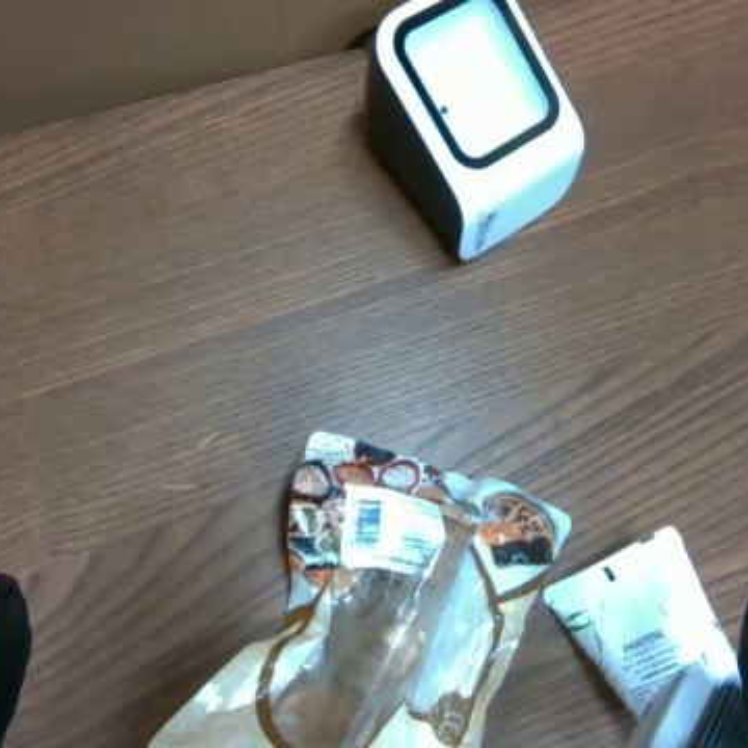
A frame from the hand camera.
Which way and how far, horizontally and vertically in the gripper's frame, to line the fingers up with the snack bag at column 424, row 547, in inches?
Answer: right: 1 / down: 5
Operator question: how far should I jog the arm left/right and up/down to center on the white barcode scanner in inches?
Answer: right: 2 / up: 1
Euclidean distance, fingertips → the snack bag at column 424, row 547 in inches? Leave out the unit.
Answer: 9
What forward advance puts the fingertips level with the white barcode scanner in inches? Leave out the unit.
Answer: 12
